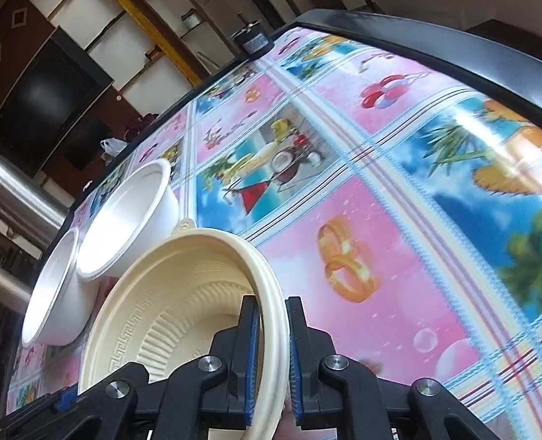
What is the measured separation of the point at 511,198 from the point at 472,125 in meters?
0.057

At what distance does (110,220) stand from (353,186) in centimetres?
24.8

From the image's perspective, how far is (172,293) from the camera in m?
0.175

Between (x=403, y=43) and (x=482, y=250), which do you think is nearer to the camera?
(x=482, y=250)

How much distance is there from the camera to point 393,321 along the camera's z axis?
0.371 feet

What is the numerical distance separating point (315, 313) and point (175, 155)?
328 millimetres

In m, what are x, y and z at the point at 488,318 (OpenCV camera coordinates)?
(0.082, 0.037, 0.088)

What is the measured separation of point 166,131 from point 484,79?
0.490m

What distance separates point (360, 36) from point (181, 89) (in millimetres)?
2237

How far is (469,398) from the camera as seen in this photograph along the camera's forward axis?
0.076 m

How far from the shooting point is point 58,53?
1570 mm

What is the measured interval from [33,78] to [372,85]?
2.586 m

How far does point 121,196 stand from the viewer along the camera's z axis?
296 mm

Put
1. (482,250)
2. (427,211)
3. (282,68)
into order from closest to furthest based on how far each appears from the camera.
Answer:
1. (482,250)
2. (427,211)
3. (282,68)

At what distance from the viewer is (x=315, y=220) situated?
17.6 cm

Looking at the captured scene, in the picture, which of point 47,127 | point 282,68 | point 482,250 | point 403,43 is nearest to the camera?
point 482,250

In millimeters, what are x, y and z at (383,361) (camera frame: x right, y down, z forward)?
(46, 57, 106)

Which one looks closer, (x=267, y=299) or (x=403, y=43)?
(x=267, y=299)

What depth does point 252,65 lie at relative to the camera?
1.551 feet

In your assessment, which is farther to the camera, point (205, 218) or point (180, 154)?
point (180, 154)

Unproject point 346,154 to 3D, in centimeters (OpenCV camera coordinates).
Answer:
(4.9, -4.3, 19.0)

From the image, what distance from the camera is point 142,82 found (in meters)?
2.069

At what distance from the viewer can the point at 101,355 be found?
0.151 m
